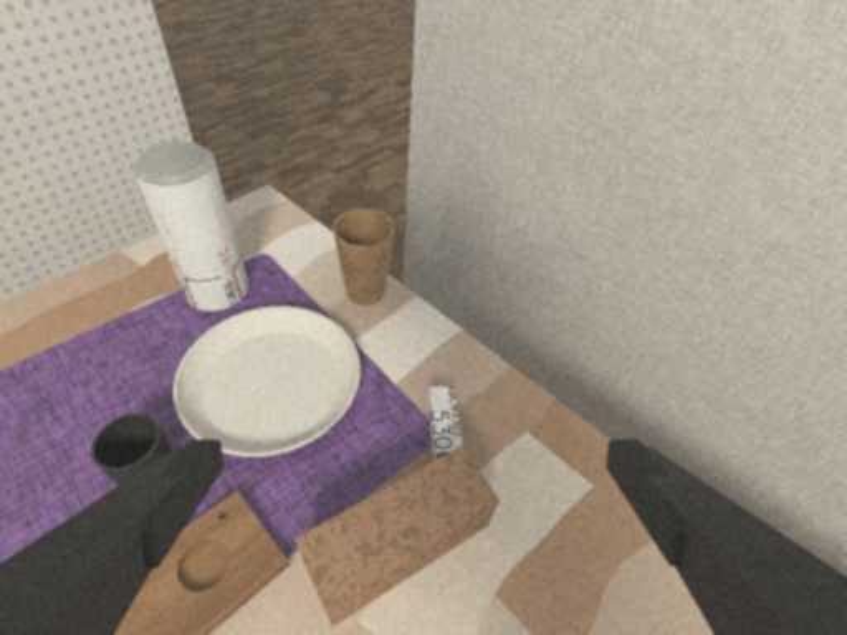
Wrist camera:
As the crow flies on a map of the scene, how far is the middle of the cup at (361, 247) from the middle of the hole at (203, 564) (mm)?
249 mm

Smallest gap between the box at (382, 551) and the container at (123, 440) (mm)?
107 mm

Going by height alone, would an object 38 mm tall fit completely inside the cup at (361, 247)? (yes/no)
yes

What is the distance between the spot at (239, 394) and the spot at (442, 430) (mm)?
156 mm

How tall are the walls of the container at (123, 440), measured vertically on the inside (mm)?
35 mm

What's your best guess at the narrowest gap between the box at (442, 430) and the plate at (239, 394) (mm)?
53 mm

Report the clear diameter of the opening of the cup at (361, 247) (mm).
45 mm

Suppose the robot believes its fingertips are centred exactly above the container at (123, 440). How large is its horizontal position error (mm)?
197 mm

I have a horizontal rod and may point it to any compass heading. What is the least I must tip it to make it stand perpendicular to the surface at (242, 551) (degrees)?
90°

